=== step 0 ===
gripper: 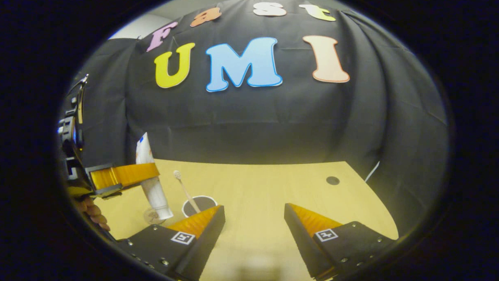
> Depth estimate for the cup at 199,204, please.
10.4 inches
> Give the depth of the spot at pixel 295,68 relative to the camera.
18.5 inches
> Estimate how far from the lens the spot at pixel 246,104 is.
22.6 inches
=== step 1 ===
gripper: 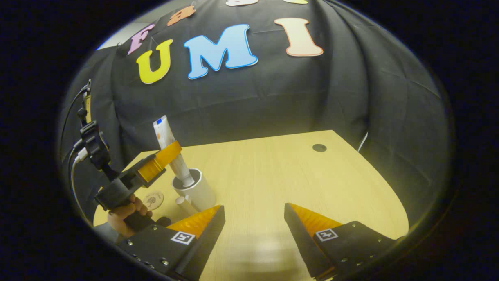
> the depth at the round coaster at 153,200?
11.7 inches
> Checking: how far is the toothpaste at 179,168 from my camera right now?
9.1 inches
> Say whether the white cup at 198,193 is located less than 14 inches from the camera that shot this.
yes
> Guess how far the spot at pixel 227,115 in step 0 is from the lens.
24.0 inches
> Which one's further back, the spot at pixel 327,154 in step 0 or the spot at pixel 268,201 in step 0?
the spot at pixel 327,154 in step 0
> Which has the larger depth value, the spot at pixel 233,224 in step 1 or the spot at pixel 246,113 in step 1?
the spot at pixel 246,113 in step 1
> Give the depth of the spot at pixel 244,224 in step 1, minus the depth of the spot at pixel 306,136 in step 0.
-12.5 inches
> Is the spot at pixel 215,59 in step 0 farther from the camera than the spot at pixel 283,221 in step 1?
yes
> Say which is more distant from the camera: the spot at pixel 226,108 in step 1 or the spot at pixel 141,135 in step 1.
the spot at pixel 141,135 in step 1
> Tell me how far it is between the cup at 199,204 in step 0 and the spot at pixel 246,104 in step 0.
19.1 inches
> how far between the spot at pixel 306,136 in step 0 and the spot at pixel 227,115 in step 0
15.0 inches
